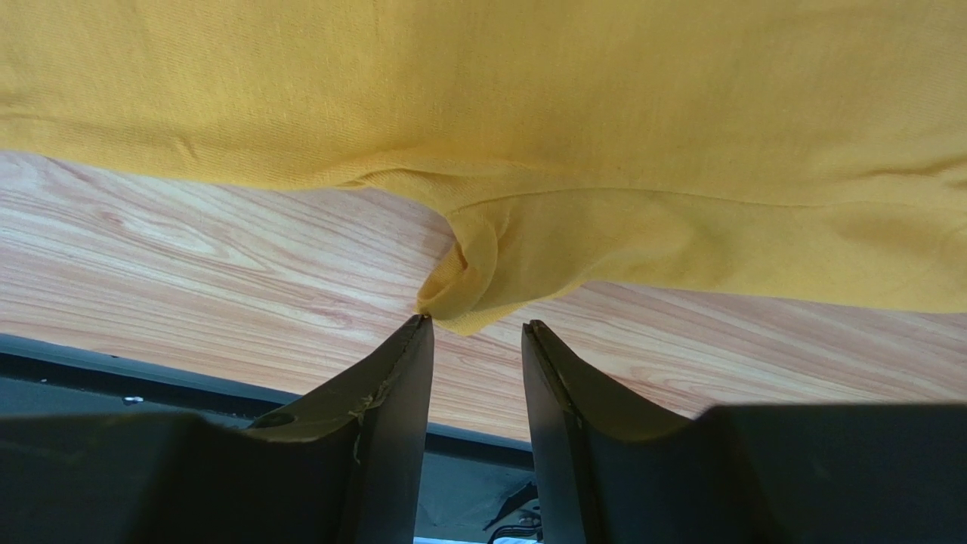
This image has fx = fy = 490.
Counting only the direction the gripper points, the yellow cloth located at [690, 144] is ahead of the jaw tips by 24 mm.
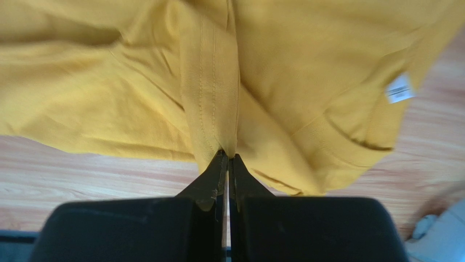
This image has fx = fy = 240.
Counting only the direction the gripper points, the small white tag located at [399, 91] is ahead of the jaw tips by 51 mm.
